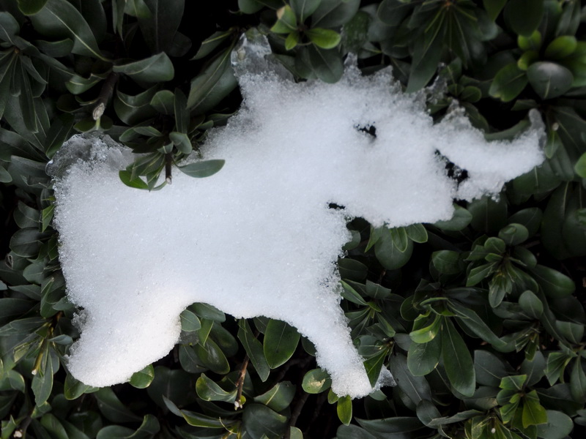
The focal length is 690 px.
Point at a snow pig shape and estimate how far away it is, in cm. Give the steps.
Location: (262, 217)
Edge pixels: (68, 294), (533, 115)
Apparent span = sqrt((533 - 68)^2 + (294 - 115)^2) = 498 px
True span: about 36.3 cm
Distance from the camera = focal length * true span / apparent span = 690 * 36.3 / 498 = 50.3 cm
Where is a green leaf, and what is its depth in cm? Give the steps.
Location: (457, 360)
Edge pixels: (444, 317), (469, 396)
Apparent span = sqrt((469 - 444)^2 + (396 - 317)^2) = 83 px
True span: about 5.8 cm
Distance from the camera = focal length * true span / apparent span = 690 * 5.8 / 83 = 48.2 cm
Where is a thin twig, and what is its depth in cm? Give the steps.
Location: (240, 383)
Edge pixels: (236, 409), (246, 355)
Apparent span = sqrt((246 - 236)^2 + (409 - 355)^2) = 55 px
True span: about 4.4 cm
Distance from the camera = focal length * true span / apparent span = 690 * 4.4 / 55 = 55.2 cm
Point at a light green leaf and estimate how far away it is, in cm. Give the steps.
Location: (279, 342)
Edge pixels: (274, 368), (283, 321)
Apparent span = sqrt((283 - 274)^2 + (368 - 321)^2) = 48 px
True span: about 3.6 cm
Distance from the camera = focal length * true span / apparent span = 690 * 3.6 / 48 = 51.8 cm
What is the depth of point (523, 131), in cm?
43.5
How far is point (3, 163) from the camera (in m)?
0.536
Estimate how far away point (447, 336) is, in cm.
48.9
